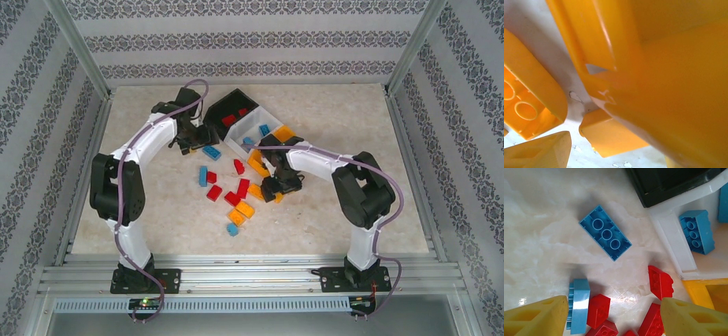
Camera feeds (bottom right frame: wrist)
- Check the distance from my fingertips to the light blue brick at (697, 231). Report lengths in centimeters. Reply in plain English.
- My estimate: 16.9 centimeters.
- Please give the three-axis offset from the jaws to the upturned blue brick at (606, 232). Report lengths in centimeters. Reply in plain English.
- 1.1 centimeters left, 2.1 centimeters up and 9.1 centimeters forward, gripper frame.
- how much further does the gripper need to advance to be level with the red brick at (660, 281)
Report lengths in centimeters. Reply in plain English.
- 8.8 centimeters forward.
